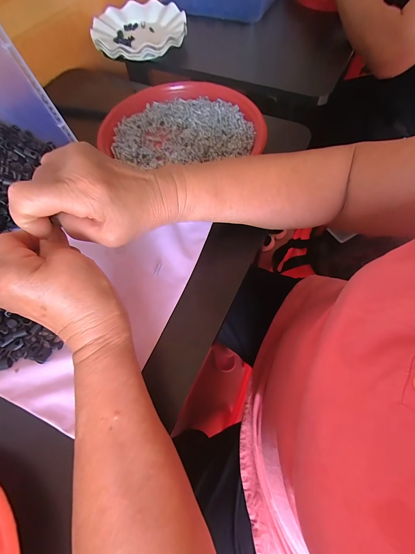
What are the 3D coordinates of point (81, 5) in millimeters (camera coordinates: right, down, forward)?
(-277, -600, 588)

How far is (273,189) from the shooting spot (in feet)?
0.894

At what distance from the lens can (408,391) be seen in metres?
0.164

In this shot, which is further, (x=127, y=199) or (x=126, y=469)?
(x=127, y=199)

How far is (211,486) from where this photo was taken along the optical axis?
36.8 centimetres

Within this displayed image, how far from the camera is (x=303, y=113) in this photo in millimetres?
567

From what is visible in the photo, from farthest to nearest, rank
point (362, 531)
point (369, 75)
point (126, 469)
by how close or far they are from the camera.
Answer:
point (369, 75) → point (126, 469) → point (362, 531)

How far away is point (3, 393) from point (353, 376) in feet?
1.002

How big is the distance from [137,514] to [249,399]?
0.268 m

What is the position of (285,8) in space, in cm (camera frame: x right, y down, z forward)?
(18.0, -62.0, 60.1)

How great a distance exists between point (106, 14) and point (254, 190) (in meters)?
0.575

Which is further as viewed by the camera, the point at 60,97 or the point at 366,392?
the point at 60,97

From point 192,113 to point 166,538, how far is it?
47.6 centimetres

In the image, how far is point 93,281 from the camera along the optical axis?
0.202 meters

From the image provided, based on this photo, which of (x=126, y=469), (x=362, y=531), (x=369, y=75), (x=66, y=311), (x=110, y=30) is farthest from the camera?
(x=110, y=30)

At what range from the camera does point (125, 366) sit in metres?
0.201

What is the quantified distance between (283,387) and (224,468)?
0.203 meters

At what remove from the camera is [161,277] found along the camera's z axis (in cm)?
30.5

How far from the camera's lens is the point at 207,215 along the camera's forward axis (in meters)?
0.265

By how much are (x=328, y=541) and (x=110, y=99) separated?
652mm

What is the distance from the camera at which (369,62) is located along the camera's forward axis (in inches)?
17.77

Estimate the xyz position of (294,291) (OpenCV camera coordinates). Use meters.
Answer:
(0.145, 0.024, 0.438)

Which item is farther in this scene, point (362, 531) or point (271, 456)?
point (271, 456)
